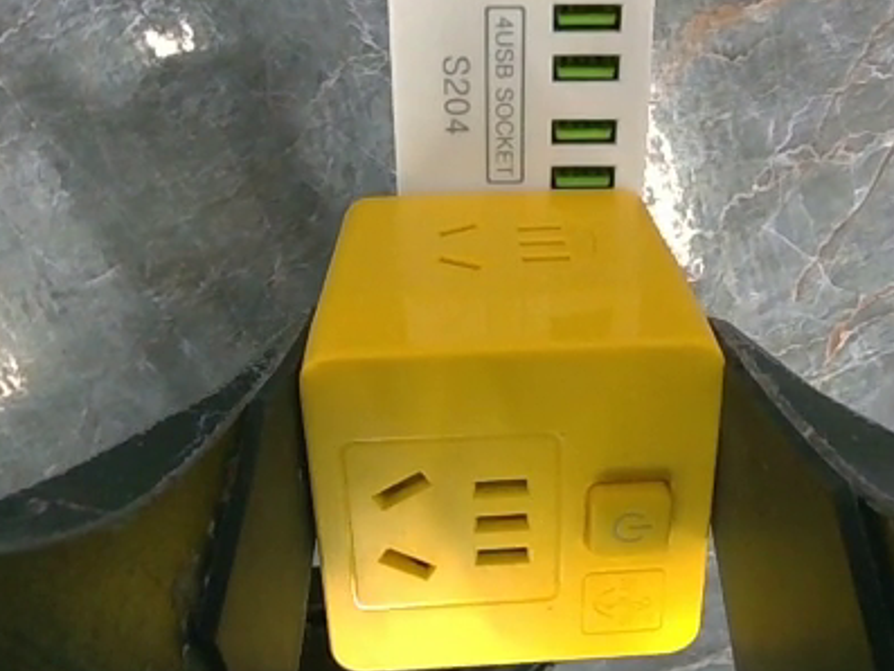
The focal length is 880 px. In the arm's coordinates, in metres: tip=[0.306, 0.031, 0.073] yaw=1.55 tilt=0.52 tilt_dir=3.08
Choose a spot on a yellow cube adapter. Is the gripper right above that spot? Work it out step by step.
Yellow cube adapter: at (516, 365)
Going straight down, the gripper lands at: (518, 339)
Offset right in the image ≈ 0.000 m
Offset up in the image ≈ 0.011 m (measured in the arm's xy plane; from this camera angle, the point appears below the landing spot)
Image right, in the arm's axes = (cos(yaw), sin(yaw)) = (cos(1.55), sin(1.55)) = (0.021, 1.000)
Image up, in the arm's axes = (-sin(yaw), cos(yaw)) = (-1.000, 0.021)
Move = offset right × image right + offset up × image up = 0.000 × (0.021, 1.000) + 0.011 × (-1.000, 0.021) = (-0.011, 0.000) m
New position = tip + move = (0.306, 0.031) + (-0.011, 0.000) = (0.295, 0.031) m
Distance to move = √((-0.011)² + 0.000²) = 0.011 m
Lined up (within 0.02 m)? 0.011 < 0.02, so yes
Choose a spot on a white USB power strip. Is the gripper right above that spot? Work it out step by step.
White USB power strip: at (521, 32)
Going straight down, the gripper lands at: (518, 339)
Offset right in the image ≈ 0.001 m
Offset up in the image ≈ 0.047 m
Image right, in the arm's axes = (cos(yaw), sin(yaw)) = (cos(1.55), sin(1.55)) = (0.021, 1.000)
Image up, in the arm's axes = (-sin(yaw), cos(yaw)) = (-1.000, 0.021)
Move = offset right × image right + offset up × image up = 0.001 × (0.021, 1.000) + 0.047 × (-1.000, 0.021) = (-0.047, 0.002) m
New position = tip + move = (0.306, 0.031) + (-0.047, 0.002) = (0.259, 0.033) m
Distance to move = √((-0.047)² + 0.002²) = 0.047 m
Lined up (within 0.02 m)? 0.047 ≥ 0.02, so no
